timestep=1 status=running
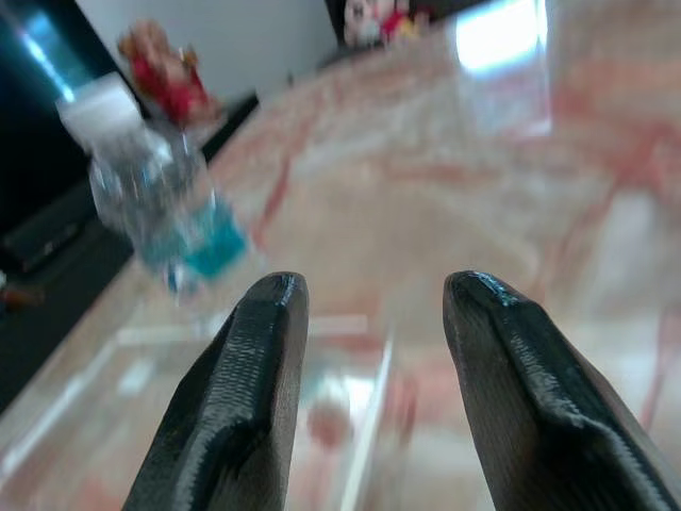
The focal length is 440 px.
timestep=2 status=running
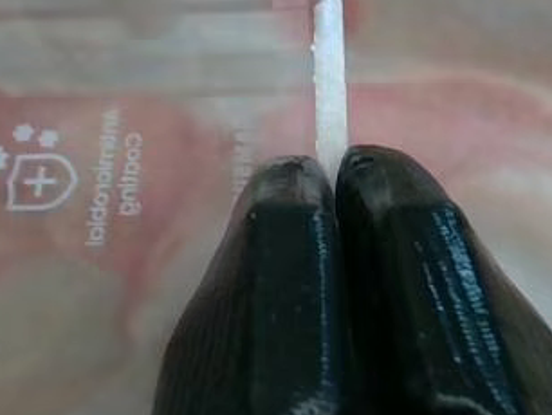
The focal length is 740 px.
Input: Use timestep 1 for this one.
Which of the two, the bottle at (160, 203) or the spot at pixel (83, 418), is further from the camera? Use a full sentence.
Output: Between the bottle at (160, 203) and the spot at pixel (83, 418), the object deeper in the scene is the spot at pixel (83, 418).
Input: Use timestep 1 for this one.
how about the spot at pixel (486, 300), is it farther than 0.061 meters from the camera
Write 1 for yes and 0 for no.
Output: 1
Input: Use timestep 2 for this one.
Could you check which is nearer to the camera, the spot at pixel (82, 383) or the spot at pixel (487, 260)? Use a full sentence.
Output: In the depth comparison of the spot at pixel (82, 383) and the spot at pixel (487, 260), the closer one is the spot at pixel (487, 260).
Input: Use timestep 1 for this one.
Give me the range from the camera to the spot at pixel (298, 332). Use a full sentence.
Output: From the lens, the spot at pixel (298, 332) is about 0.087 meters away.
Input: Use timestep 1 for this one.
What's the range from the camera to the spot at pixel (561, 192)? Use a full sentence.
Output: The camera's distance to the spot at pixel (561, 192) comes out to 0.237 meters.
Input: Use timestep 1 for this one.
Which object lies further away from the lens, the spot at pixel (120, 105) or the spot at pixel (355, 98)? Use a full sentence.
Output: Of the spot at pixel (120, 105) and the spot at pixel (355, 98), the one with the larger depth is the spot at pixel (355, 98).
